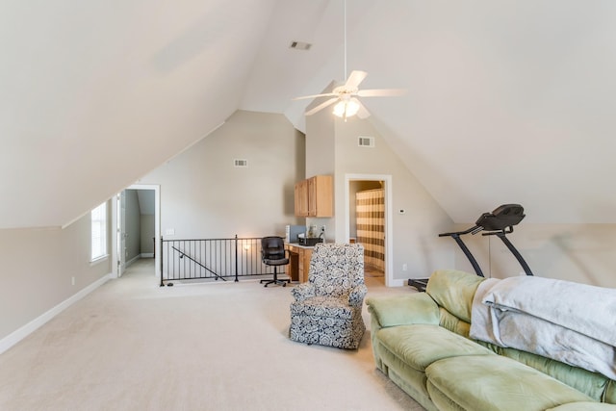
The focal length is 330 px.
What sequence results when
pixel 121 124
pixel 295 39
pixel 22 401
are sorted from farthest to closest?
pixel 295 39 → pixel 121 124 → pixel 22 401

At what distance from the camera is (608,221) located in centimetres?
407

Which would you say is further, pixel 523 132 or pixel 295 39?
pixel 295 39

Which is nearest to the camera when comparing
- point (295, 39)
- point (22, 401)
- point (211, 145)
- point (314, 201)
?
point (22, 401)

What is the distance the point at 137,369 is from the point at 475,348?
281 cm

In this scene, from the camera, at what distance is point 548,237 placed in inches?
190

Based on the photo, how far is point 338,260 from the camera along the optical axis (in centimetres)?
400

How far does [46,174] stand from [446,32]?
4366mm

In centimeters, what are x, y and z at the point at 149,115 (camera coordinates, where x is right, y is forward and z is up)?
(-181, 371, 103)

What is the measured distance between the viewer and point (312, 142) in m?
7.29

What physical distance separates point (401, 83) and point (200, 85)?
2861 mm

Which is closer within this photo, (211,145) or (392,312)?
(392,312)

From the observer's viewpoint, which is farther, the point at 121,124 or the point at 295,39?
the point at 295,39

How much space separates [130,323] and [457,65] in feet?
17.0

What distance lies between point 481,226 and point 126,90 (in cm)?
485

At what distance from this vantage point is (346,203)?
19.9 ft

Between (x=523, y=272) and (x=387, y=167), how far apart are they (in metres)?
2.86

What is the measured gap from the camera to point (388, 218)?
20.7 ft

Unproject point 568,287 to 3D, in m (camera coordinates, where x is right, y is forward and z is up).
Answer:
(1.69, 2.11, -0.53)

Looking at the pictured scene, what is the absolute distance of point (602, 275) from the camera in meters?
4.16

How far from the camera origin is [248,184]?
8242mm

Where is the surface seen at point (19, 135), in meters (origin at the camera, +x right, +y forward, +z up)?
(-2.00, 2.25, 0.49)

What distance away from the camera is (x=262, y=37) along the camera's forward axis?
4625 millimetres
